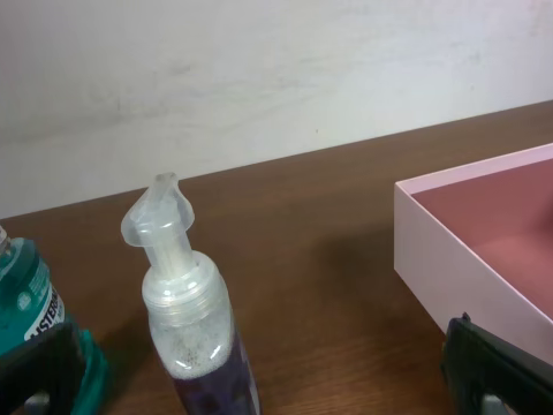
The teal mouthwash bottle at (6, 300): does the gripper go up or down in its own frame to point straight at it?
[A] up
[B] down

B

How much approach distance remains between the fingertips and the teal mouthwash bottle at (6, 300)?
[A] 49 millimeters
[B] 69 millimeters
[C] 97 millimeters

C

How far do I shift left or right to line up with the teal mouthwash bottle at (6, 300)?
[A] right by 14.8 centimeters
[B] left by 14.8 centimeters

B

